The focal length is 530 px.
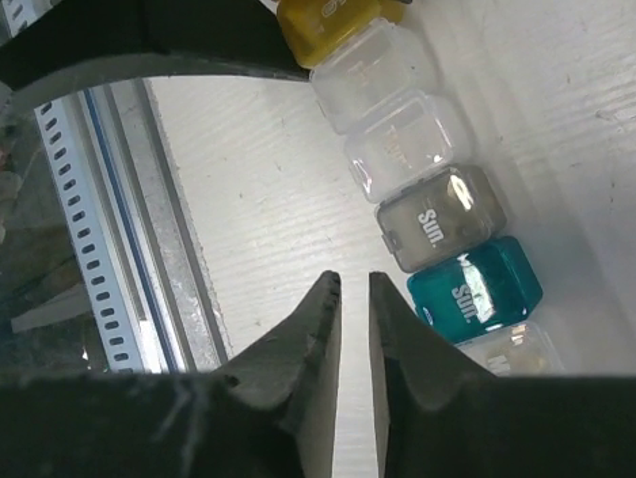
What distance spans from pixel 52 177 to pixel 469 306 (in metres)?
0.308

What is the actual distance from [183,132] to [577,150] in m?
0.193

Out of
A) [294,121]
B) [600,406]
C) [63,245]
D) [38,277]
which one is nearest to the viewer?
[600,406]

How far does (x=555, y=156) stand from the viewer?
17.3cm

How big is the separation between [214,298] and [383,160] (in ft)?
0.478

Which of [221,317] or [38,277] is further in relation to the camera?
[38,277]

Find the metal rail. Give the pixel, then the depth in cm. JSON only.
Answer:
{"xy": [129, 245], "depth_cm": 32.8}

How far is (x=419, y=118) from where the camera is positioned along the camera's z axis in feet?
0.584

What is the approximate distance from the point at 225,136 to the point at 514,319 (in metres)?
0.163

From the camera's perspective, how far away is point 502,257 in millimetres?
170

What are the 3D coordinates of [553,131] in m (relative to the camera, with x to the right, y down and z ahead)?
(0.080, -0.037, 0.172)

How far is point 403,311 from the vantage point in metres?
0.110

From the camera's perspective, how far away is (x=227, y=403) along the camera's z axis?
0.041 m

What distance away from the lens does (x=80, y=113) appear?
33.8 centimetres

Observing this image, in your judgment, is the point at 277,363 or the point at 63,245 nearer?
the point at 277,363

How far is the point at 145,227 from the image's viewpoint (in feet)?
1.055

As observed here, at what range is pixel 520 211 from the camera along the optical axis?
0.184 m

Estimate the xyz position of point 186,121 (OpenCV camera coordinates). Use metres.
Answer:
(-0.068, -0.061, 0.277)
